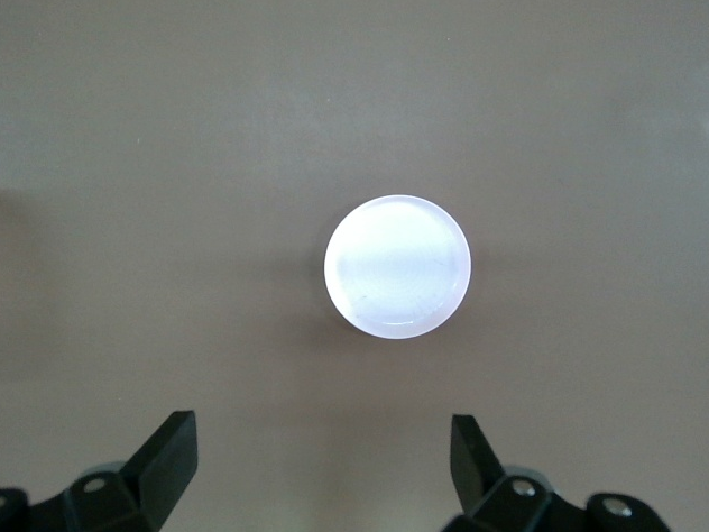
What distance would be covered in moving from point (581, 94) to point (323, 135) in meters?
0.32

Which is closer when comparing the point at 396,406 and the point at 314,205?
the point at 314,205

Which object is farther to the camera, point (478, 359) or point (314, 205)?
point (478, 359)

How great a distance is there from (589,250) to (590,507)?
53.4 centimetres

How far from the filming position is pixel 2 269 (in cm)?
56.6

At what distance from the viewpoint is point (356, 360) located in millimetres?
589

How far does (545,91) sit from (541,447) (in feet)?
1.57

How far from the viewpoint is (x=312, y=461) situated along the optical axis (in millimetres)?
615

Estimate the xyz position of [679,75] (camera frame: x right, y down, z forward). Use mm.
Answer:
(396, -232, 523)

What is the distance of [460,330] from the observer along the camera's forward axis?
581 millimetres

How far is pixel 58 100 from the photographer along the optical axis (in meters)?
0.53

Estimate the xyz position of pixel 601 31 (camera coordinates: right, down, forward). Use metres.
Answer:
(0.296, -0.280, 0.514)

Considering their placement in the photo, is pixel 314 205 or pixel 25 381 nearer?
pixel 314 205

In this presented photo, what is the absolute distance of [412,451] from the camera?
613mm

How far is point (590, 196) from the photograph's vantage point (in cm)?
55.0

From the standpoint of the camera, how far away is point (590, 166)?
54.3cm

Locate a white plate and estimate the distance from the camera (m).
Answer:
[397,266], 0.564 m

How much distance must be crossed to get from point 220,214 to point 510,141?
1.236 feet
